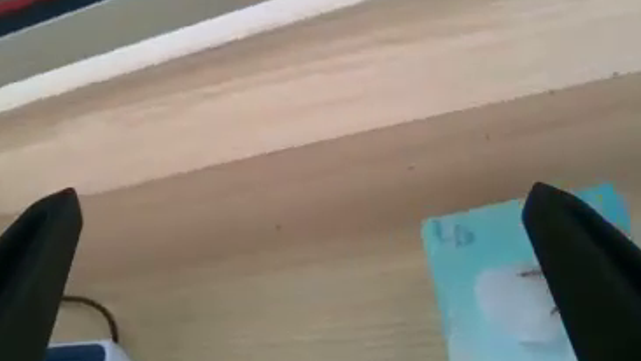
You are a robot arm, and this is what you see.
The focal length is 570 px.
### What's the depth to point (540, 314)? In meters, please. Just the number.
0.265

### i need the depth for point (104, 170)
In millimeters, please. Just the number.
559

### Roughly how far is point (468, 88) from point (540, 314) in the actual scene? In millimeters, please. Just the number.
273

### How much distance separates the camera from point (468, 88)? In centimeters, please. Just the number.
50.0

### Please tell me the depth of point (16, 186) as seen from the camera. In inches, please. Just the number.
22.7

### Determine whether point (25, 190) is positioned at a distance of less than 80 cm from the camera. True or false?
True.

